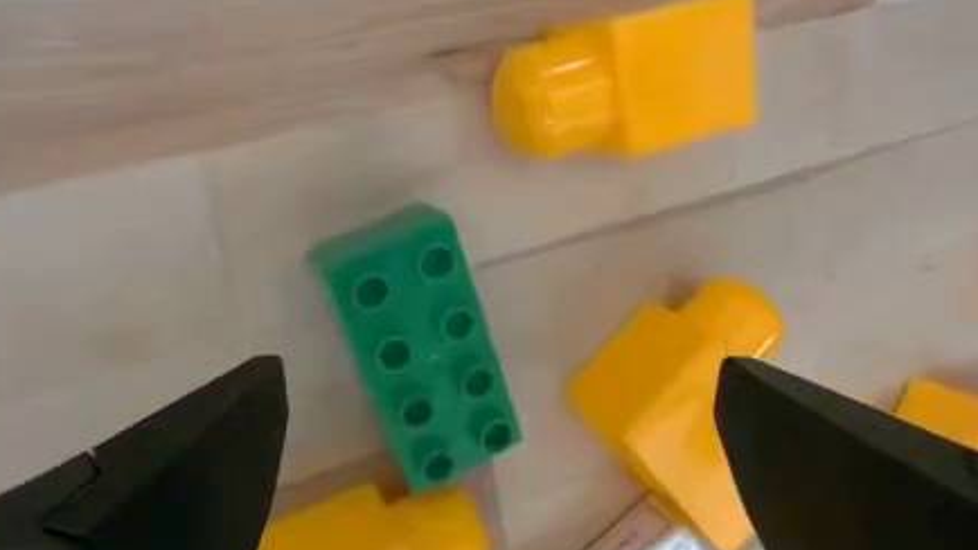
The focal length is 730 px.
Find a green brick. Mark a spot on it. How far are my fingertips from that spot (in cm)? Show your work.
Where the fingertips would meet: pixel (511, 393), depth ~ 11.0 cm
Green brick: pixel (390, 267), depth ~ 16.2 cm
Forward = object depth - fingertip depth = 16.2 - 11.0 = 5.2 cm
Right of the fingertips ~ -2.2 cm
Down from the fingertips ~ -1.9 cm
Distance = sqrt(forward**2 + right**2 + down**2) = sqrt(5.2**2 + (-2.2)**2 + (-1.9)**2) = 6.0 cm
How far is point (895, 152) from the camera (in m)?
0.236
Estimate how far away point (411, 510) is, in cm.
18.3
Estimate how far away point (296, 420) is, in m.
0.184
